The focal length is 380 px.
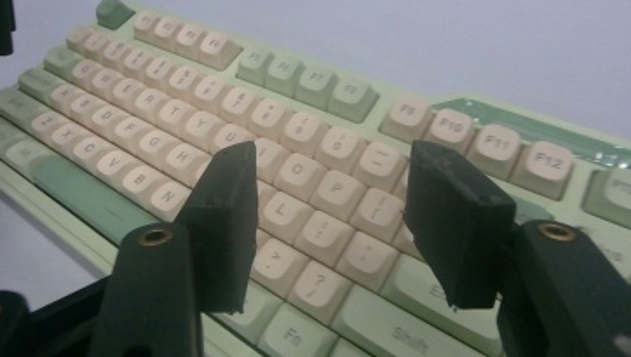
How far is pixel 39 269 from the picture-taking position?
0.18 m

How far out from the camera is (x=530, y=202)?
137 mm

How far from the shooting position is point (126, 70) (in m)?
0.21

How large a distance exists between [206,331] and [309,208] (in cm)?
5.9

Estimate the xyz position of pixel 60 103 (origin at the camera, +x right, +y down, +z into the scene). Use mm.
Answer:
(-139, -41, 201)

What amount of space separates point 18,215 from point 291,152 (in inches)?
6.04

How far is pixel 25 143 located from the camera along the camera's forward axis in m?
0.19

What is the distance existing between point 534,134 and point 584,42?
120 mm

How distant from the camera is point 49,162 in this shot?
0.589 ft

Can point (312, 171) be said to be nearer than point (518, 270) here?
No

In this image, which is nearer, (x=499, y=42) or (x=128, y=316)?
(x=128, y=316)

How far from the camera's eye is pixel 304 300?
13.0 cm

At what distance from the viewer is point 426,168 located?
0.10 m

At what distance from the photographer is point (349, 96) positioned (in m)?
0.17

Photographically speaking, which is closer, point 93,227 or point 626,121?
point 93,227

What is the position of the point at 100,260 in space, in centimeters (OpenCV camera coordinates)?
(-9.0, 3.4, 15.5)

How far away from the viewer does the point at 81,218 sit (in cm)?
16.9

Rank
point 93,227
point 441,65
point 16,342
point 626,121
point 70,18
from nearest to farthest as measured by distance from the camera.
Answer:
point 16,342
point 93,227
point 626,121
point 441,65
point 70,18

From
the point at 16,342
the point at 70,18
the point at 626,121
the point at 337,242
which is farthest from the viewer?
the point at 70,18

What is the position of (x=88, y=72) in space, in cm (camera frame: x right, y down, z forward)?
(-13.1, -6.1, 21.2)

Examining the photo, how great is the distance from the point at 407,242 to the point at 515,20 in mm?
194

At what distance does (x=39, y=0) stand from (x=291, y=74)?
301 millimetres
